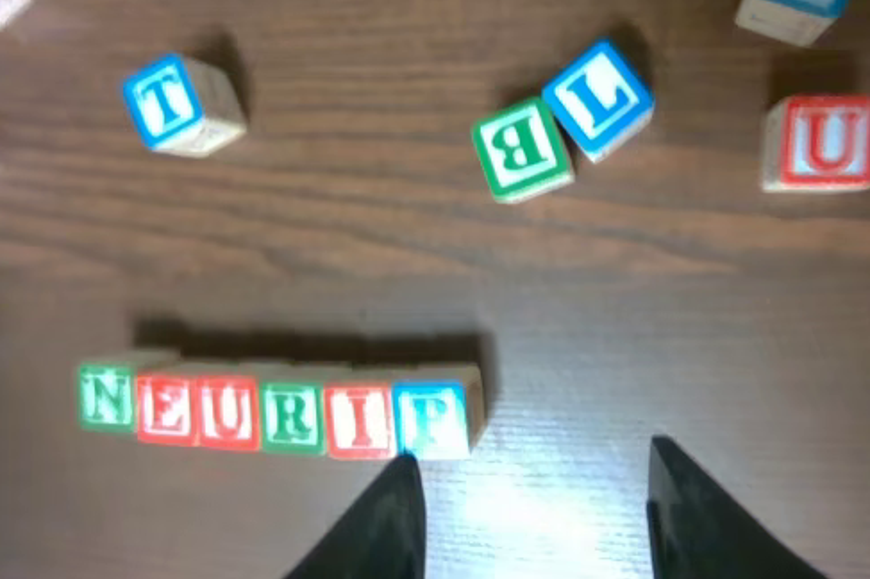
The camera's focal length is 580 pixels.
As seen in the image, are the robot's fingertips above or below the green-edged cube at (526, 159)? below
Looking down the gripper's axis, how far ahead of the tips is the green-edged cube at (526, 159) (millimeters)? 141 millimeters
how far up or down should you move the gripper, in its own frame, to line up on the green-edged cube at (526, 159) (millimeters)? up 22 millimeters
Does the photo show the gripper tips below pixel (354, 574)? no
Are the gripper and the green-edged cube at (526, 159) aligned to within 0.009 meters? no
